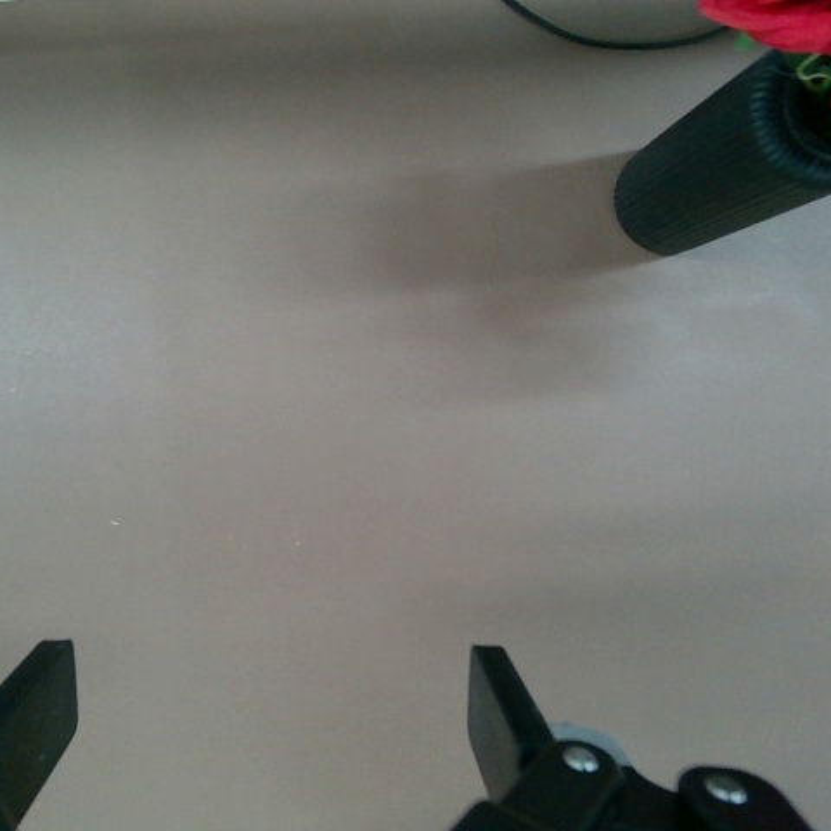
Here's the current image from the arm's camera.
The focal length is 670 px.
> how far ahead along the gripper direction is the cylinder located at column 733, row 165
Around 27.5cm forward.
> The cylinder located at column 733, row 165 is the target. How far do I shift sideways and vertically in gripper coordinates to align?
Move the gripper 27.2cm to the right and 18.8cm up.
